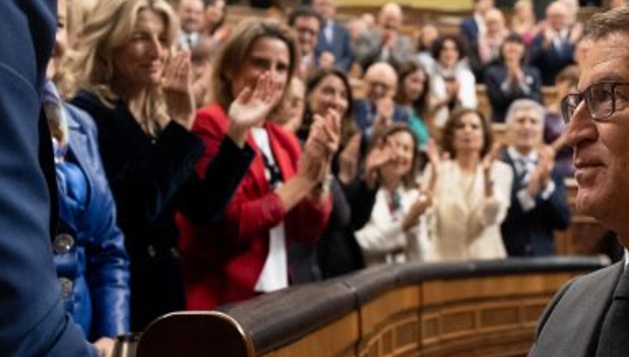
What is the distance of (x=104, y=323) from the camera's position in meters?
2.24

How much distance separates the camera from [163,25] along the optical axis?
2526mm

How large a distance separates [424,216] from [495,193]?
394 mm

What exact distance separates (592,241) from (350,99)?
99.7 inches

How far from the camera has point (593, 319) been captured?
4.99ft

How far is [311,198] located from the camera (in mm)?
3192

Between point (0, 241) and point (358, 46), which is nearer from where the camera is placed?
point (0, 241)

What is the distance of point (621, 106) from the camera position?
1482 mm

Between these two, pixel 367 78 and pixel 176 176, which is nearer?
pixel 176 176

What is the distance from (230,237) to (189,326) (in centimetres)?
141

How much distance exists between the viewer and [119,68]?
2.55 meters

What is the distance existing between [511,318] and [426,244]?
386 mm

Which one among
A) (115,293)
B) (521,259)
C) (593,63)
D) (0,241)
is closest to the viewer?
(0,241)

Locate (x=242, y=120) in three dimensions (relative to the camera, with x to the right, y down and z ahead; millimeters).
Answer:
(-156, -123, 2724)

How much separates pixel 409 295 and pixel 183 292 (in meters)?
1.02

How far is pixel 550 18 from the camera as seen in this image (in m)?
9.08

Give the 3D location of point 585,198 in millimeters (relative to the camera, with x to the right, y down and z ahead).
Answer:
(326, 24, 1534)

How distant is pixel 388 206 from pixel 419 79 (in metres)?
1.64

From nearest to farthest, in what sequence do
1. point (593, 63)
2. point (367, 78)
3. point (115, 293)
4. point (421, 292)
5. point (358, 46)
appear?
point (593, 63)
point (115, 293)
point (421, 292)
point (367, 78)
point (358, 46)

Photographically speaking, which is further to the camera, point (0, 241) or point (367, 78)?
point (367, 78)

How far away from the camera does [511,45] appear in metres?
7.79

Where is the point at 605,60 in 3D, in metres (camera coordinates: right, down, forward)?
(0.34, -0.14, 1.49)

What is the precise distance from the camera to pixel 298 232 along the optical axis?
3253 millimetres
